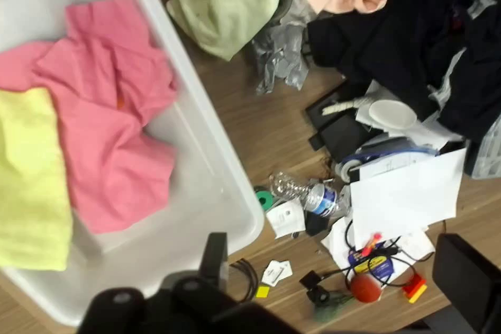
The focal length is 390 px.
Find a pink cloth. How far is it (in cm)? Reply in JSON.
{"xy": [104, 143], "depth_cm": 42.8}
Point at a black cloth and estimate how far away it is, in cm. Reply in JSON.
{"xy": [416, 57], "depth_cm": 66.6}
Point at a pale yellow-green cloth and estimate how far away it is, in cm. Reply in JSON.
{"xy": [226, 24], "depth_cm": 62.4}
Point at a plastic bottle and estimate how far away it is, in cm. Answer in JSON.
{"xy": [321, 199], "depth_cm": 83.9}
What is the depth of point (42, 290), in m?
0.423
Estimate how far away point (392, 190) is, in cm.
90.6
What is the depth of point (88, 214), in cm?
43.6
